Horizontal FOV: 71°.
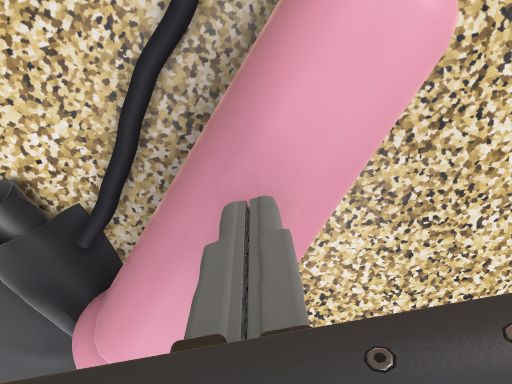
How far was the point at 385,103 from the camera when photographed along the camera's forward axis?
0.18m

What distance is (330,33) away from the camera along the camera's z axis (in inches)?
6.57

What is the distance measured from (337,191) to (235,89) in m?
0.08

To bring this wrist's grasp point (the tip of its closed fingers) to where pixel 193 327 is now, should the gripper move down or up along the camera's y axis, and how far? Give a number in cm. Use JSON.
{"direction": "down", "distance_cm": 2.2}

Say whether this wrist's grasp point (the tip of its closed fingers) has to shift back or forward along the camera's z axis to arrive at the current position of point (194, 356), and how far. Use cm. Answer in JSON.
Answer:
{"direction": "back", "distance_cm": 8.9}

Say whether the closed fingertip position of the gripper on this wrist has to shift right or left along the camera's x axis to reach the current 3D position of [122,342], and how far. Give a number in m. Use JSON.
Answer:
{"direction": "left", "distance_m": 0.073}

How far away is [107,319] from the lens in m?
0.21

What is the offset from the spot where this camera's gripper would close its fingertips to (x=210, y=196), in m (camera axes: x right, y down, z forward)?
(-0.022, -0.009, 0.032)

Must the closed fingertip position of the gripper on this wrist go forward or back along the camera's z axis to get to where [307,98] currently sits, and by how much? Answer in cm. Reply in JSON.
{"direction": "forward", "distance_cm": 2.1}

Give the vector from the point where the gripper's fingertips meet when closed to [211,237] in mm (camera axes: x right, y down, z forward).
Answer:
(-22, 12, 35)

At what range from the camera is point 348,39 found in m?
0.17

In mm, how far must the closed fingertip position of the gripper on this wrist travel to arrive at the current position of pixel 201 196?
43

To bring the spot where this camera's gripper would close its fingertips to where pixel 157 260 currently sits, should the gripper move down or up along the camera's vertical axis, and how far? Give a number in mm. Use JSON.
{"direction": "down", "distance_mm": 25}

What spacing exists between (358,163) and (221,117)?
0.08 meters

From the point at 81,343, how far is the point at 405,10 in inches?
11.57

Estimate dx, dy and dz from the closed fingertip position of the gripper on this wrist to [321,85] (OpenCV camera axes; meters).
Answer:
(0.032, -0.062, 0.020)

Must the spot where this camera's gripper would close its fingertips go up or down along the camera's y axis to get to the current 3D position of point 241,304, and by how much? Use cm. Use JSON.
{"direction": "down", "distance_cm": 1.7}

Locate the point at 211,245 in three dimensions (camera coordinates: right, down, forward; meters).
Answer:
(-0.015, 0.018, 0.120)

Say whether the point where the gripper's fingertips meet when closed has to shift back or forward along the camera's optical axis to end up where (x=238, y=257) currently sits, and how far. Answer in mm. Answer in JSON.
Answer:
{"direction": "back", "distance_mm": 41}

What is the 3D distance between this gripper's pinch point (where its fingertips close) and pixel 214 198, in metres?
0.04
